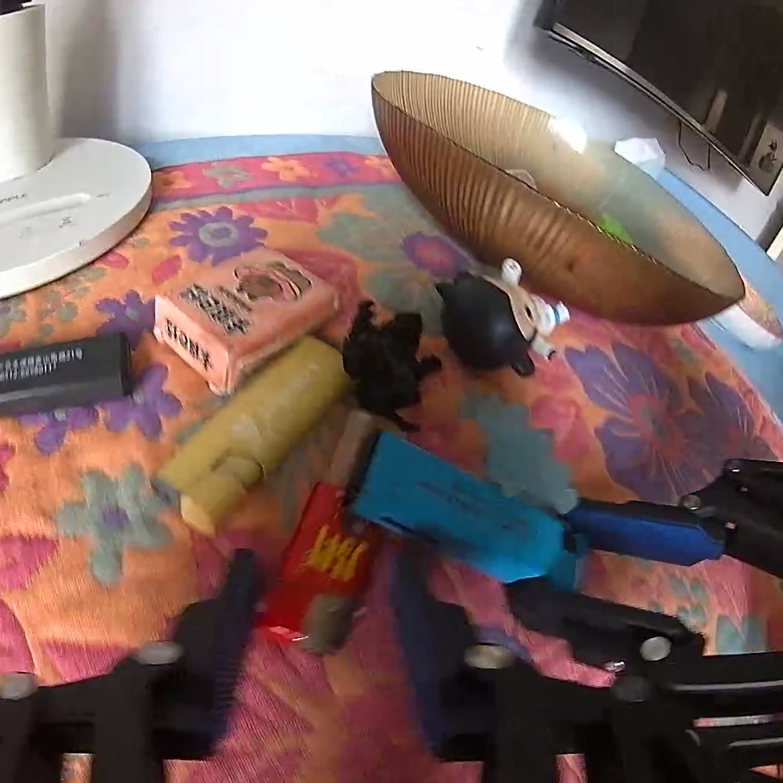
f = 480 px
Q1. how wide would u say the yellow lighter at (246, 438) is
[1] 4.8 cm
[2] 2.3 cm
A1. 2

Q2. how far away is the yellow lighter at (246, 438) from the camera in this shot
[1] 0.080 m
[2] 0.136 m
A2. 2

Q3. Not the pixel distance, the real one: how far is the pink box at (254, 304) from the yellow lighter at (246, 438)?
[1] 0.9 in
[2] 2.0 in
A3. 2

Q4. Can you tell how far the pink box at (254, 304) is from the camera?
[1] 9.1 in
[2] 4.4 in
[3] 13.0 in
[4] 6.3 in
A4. 4

